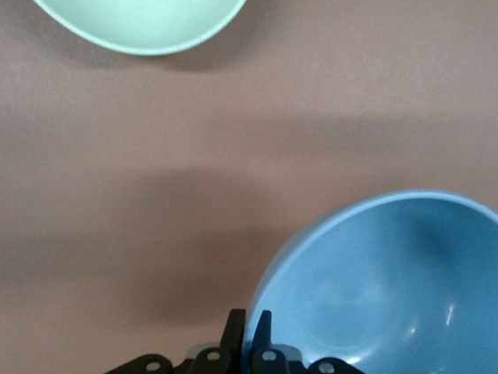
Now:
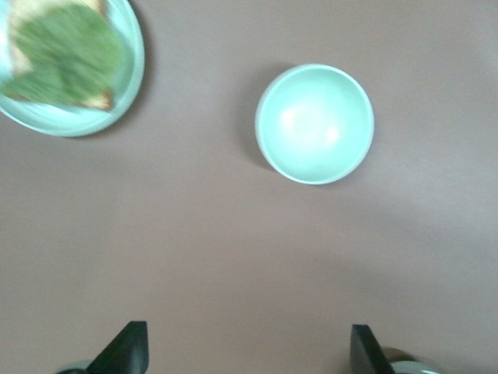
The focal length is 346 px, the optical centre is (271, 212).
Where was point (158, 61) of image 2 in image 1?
out of view
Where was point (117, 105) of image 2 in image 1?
out of view
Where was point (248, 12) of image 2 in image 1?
out of view
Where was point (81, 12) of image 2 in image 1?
out of view
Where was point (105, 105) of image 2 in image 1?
out of view
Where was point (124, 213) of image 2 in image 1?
out of view
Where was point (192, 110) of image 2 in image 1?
out of view
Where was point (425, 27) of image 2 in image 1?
out of view
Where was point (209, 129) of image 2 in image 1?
out of view
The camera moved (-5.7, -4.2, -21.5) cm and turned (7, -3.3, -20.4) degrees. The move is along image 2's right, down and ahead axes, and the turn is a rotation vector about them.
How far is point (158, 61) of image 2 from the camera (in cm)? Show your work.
In image 1: out of view, so can't triangulate
Estimated depth ≈ 42.4 cm
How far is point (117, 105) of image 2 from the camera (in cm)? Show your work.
In image 1: out of view, so can't triangulate
Estimated depth ≈ 41.9 cm
